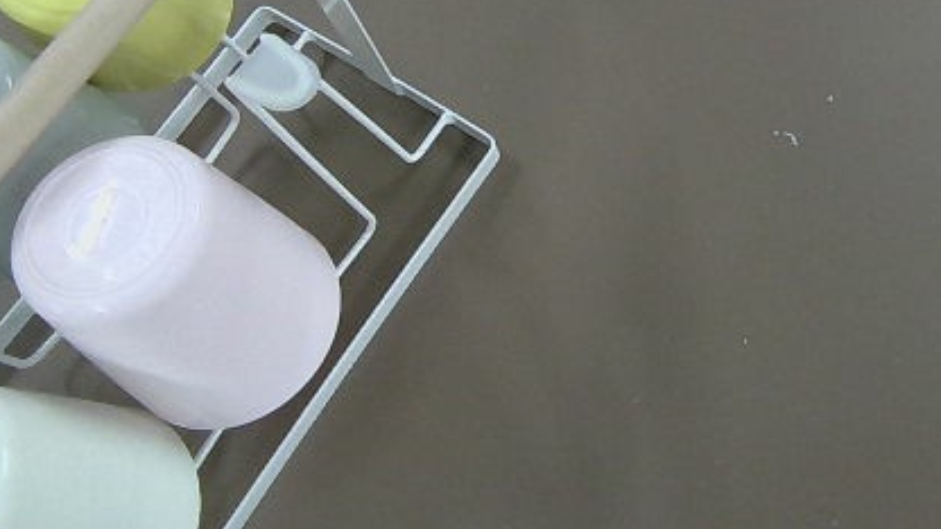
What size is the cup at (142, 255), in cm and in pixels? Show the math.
True size ≈ 10.0 cm
Edges: (44, 182), (307, 379)
Apparent size = √((307 − 44)² + (379 − 182)²) = 329 px
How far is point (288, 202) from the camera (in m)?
0.452
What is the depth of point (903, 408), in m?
0.416
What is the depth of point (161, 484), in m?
0.315
